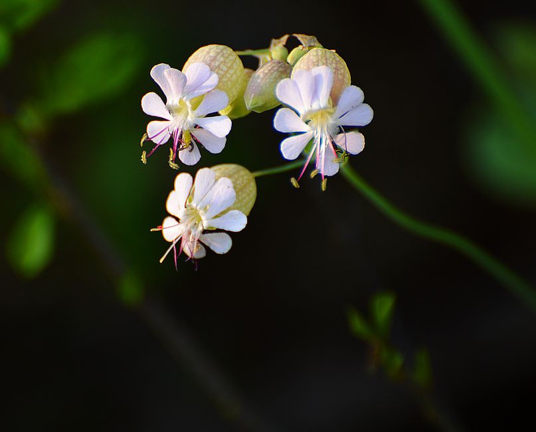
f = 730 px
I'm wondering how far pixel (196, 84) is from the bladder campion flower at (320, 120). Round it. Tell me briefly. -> Somewhere around 1 inch.
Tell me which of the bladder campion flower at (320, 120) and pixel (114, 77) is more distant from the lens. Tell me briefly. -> My answer is pixel (114, 77).
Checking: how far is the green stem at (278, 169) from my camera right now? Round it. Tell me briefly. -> It's roughly 6 inches from the lens.
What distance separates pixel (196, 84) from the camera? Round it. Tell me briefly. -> Around 5 inches.
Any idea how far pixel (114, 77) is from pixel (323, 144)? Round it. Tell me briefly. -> Straight line: 3 inches.
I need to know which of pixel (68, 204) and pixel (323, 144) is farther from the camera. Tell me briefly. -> Pixel (68, 204) lies farther out.
